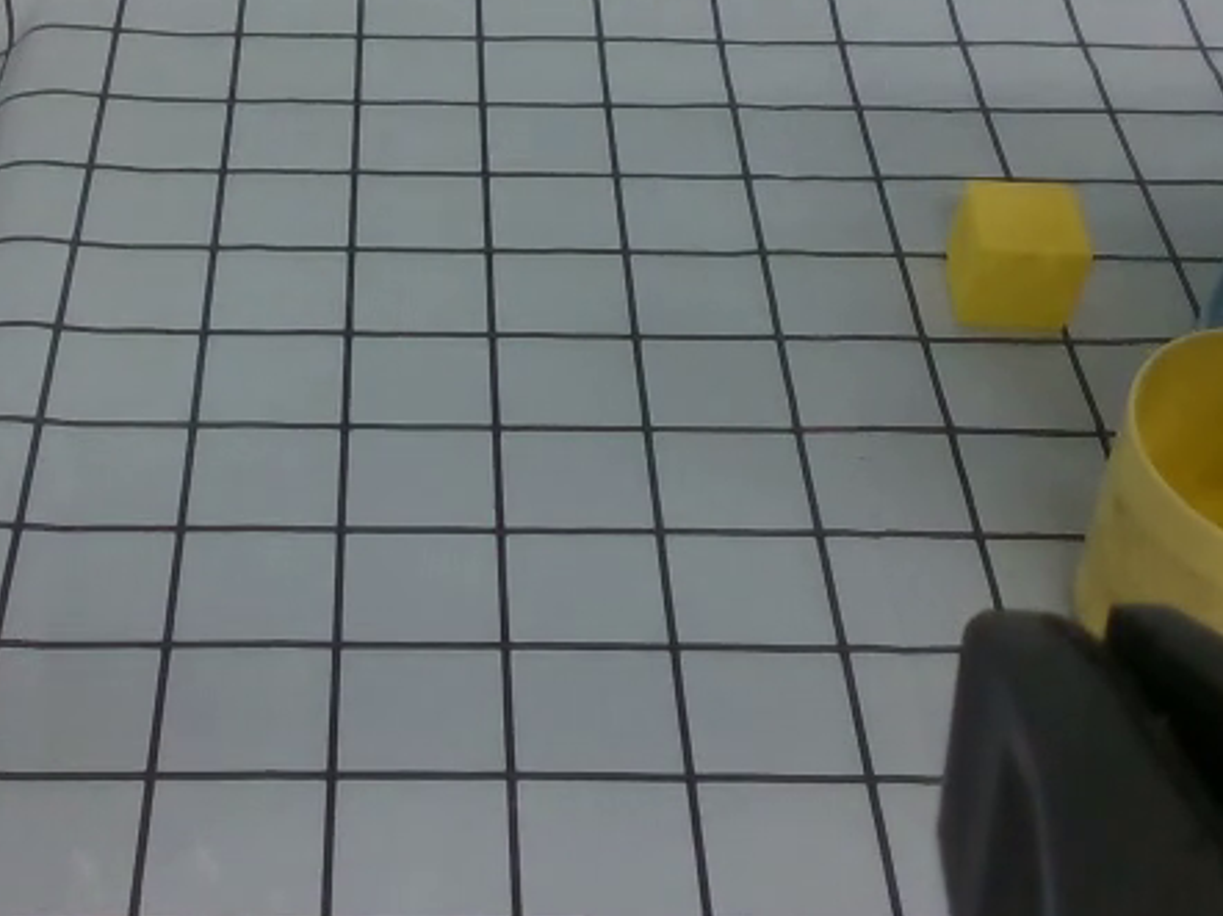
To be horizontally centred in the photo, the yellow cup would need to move left.
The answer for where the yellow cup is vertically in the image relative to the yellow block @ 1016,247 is down.
